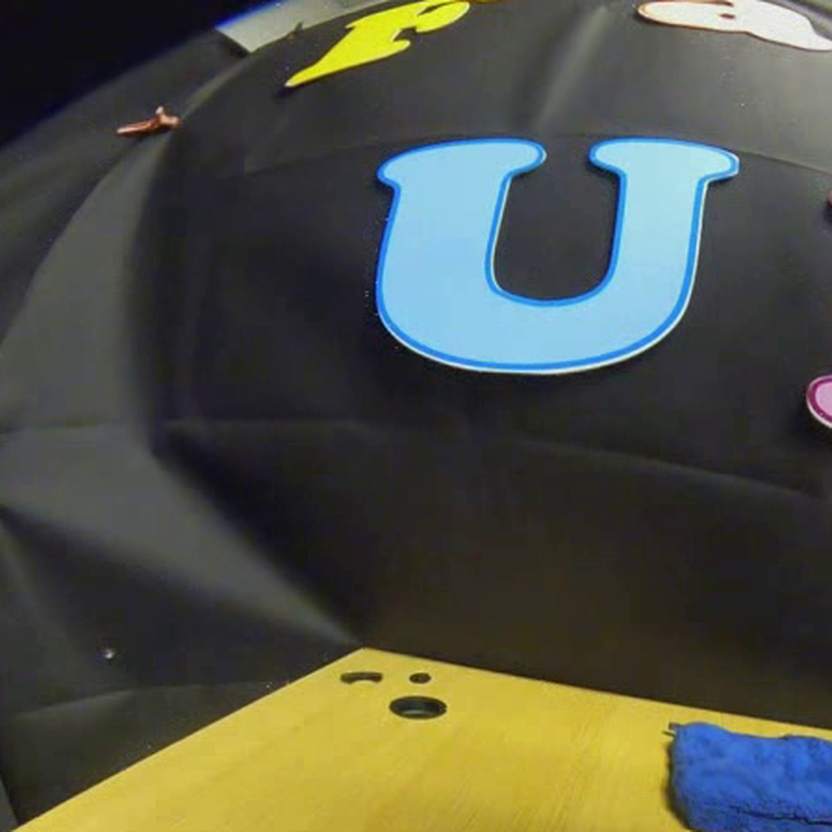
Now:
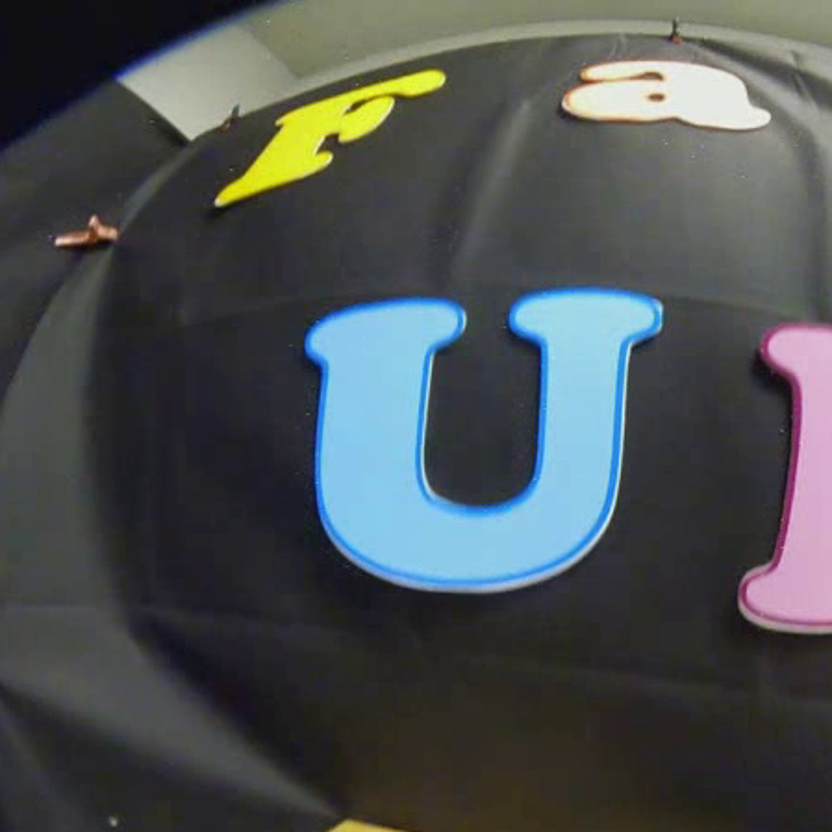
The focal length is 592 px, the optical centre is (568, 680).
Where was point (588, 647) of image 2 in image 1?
[650, 446]
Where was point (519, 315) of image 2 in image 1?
[599, 153]
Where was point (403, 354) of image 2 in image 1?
[479, 179]
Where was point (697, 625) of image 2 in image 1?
[762, 423]
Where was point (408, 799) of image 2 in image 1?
[434, 626]
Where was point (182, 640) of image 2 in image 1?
[208, 455]
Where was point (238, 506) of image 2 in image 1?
[287, 314]
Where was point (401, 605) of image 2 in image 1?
[453, 397]
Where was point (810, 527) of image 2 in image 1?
out of view
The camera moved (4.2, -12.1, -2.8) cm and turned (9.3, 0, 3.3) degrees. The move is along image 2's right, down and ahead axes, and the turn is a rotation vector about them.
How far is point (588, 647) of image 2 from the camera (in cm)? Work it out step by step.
Same point in image 1: (650, 446)
Lens distortion: too large to triangulate
Depth by eye: about 53.4 cm
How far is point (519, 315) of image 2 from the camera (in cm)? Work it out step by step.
Same point in image 1: (599, 153)
Lens distortion: too large to triangulate
Depth by eye: about 43.7 cm
